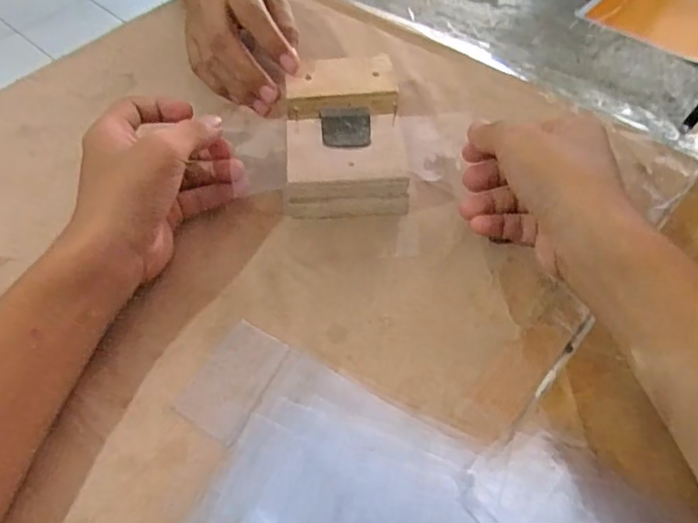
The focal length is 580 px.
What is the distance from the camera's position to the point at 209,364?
326 mm

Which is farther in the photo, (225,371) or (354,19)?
(354,19)

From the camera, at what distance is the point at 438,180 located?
40.8cm

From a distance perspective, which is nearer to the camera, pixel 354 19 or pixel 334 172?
pixel 334 172

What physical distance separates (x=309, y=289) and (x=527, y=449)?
15.1 centimetres

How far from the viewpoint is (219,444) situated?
297 mm

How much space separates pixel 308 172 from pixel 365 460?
0.178 m

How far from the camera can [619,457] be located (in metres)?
0.288

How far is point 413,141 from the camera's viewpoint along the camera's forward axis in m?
0.432

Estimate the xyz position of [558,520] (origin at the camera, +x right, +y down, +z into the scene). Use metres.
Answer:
(0.096, 0.118, 0.265)

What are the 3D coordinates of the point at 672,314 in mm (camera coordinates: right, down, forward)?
(143, 23, 257)

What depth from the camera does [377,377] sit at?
1.033ft

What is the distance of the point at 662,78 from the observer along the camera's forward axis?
0.484 m

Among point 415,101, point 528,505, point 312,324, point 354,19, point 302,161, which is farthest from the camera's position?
point 354,19

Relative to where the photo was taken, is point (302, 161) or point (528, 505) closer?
point (528, 505)

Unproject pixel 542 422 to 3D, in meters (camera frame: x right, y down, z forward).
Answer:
(0.100, 0.083, 0.299)

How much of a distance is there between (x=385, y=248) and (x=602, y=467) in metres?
0.172

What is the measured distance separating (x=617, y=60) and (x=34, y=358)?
494 millimetres

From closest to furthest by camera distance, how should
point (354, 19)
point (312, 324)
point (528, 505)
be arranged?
point (528, 505)
point (312, 324)
point (354, 19)

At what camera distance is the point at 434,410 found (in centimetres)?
30.3

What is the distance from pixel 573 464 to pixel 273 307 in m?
0.182

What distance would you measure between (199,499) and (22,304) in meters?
0.127

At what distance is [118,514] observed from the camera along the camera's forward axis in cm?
28.2
